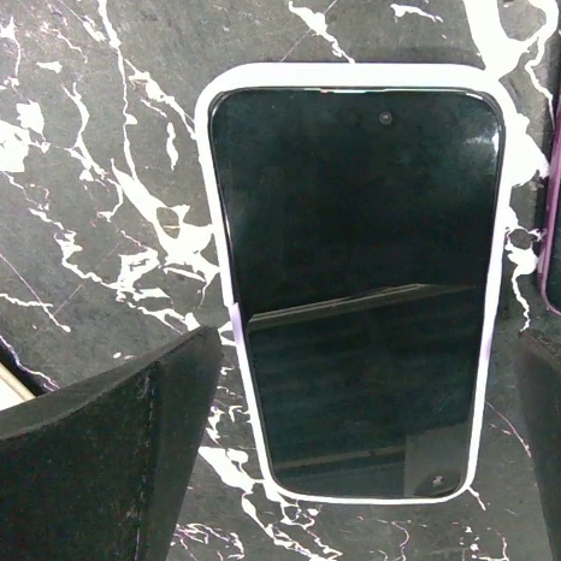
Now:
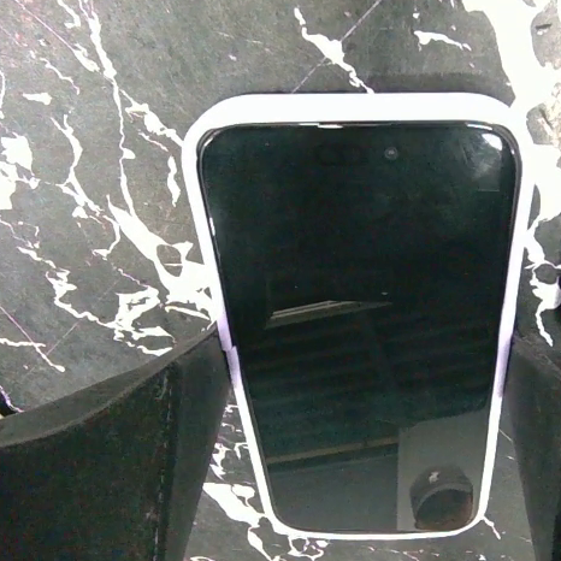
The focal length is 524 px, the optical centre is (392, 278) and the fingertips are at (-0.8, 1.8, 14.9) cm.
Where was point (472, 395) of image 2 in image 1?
[462, 365]
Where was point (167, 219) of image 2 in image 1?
[167, 183]
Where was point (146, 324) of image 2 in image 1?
[146, 285]
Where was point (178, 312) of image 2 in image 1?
[176, 273]
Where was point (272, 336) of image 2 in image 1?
[271, 296]
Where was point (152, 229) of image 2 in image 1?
[152, 192]
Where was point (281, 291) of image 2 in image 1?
[281, 249]
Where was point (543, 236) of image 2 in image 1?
[516, 201]
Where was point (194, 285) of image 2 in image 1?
[191, 247]
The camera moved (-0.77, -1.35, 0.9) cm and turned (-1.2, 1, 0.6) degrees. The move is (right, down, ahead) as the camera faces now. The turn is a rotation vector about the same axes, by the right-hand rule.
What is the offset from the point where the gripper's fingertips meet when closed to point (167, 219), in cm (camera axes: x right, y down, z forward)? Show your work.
Same point in image 1: (167, 183)
Lens distortion: small
Without the rotation = (167, 183) rotated by (1.2, -1, -0.6) degrees = (154, 173)
Parallax in y = 173 - 219 = -46 px
Pixels from centre = 173 - 278 = -105 px
Depth = (focal length * move down - pixels from centre * move ahead) / parallax = (524 * (-1.35) - (-105) * 0.9) / (-46) = (-707.4 - (-94.5)) / (-46) = -612.9 / (-46) = 13.3 cm
Right of the camera = (x - centre x) * depth / focal length = (167 - 392) * 13.3 / 524 = -5.7 cm
Down from the camera = (y - centre y) * depth / focal length = (219 - 278) * 13.3 / 524 = -1.5 cm
From the fingertips = (right, down, depth) - fingertips = (-5.7, -1.5, 13.3) - (-0.8, 1.8, 14.9) = (-4.9, -3.3, -1.6) cm
Between the fingers? no
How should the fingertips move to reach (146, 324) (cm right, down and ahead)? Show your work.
Same point in image 1: (146, 285)
Lens distortion: small
Without the rotation = (146, 285) rotated by (1.2, -1, -0.6) degrees = (135, 277)
Parallax in y = 277 - 324 = -47 px
Pixels from centre = 277 - 278 = -1 px
Depth = (focal length * move down - pixels from centre * move ahead) / parallax = (524 * (-1.35) - (-1) * 0.9) / (-47) = (-707.4 - (-0.9)) / (-47) = -706.5 / (-47) = 15.0 cm
Right of the camera = (x - centre x) * depth / focal length = (146 - 392) * 15.0 / 524 = -7.0 cm
Down from the camera = (y - centre y) * depth / focal length = (324 - 278) * 15.0 / 524 = 1.3 cm
From the fingertips = (right, down, depth) - fingertips = (-7.0, 1.3, 15.0) - (-0.8, 1.8, 14.9) = (-6.2, -0.5, 0.1) cm
Between the fingers? no
